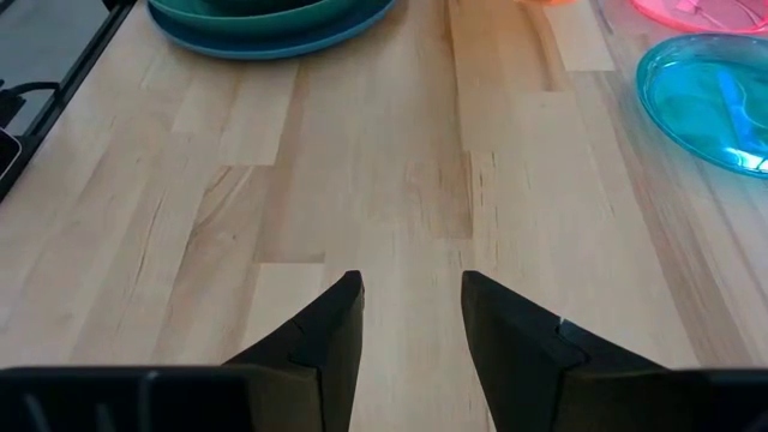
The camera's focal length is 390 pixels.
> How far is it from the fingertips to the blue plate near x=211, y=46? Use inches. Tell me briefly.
Distance from the claw tips to the blue plate near x=211, y=46 is estimated at 12.8 inches.
